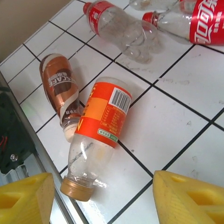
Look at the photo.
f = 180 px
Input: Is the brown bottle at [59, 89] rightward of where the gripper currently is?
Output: no
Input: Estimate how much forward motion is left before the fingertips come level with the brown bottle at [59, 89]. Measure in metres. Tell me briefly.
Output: Approximately 0.213 m.
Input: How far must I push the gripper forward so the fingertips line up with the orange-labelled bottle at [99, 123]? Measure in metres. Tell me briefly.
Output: 0.129 m in the pointing direction.
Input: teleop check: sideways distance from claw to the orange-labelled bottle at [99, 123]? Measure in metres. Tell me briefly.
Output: Approximately 0.002 m to the left.
